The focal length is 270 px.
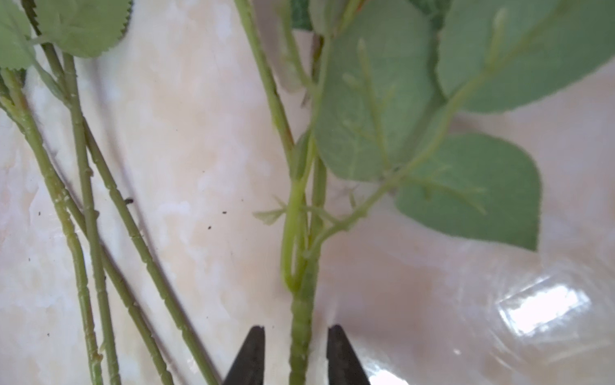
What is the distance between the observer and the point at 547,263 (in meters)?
0.082

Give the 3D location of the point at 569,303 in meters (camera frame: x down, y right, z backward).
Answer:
(0.029, 0.073, -0.081)

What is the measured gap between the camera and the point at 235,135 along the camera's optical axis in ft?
0.356

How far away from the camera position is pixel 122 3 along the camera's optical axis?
0.107 m

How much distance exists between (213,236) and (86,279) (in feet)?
0.306

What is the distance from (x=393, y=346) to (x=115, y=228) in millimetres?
138

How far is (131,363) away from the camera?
0.470ft

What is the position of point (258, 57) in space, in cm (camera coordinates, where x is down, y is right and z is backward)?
(-4.8, -1.9, -10.2)

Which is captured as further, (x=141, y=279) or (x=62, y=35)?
(x=141, y=279)

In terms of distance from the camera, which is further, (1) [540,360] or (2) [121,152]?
(2) [121,152]

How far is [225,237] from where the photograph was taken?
11.6 centimetres

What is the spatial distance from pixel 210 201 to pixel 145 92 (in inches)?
2.22

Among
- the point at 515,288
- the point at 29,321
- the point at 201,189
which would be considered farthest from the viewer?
the point at 29,321

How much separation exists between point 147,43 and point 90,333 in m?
0.151

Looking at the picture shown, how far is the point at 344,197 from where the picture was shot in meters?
0.098

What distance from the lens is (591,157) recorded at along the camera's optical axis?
7.6cm

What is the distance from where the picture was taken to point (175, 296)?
0.128 m

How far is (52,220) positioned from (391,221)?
18.8 centimetres

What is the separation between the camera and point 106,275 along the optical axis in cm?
14.2

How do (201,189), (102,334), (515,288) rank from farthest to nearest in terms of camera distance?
1. (102,334)
2. (201,189)
3. (515,288)

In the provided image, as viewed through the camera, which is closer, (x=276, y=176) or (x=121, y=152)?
(x=276, y=176)

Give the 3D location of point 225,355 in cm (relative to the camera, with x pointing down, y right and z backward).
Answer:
(6.8, -3.7, -12.2)

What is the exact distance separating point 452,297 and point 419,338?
0.68 inches
